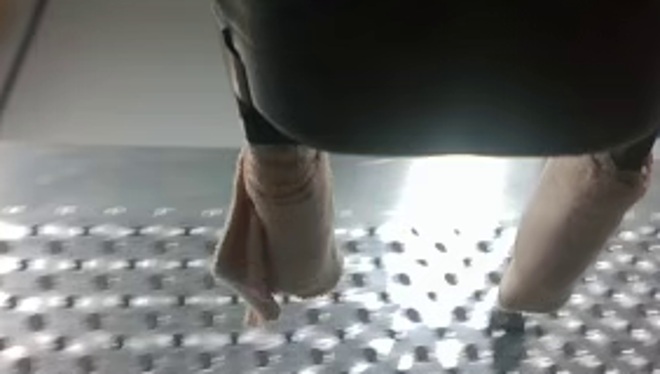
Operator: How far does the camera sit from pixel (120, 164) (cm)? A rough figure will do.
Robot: 34 cm
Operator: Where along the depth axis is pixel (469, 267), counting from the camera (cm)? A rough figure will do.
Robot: 31 cm
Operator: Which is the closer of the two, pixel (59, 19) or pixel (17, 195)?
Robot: Pixel (17, 195)
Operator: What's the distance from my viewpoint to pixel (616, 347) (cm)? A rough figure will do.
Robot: 28 cm
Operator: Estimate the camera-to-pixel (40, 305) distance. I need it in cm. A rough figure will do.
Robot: 27 cm
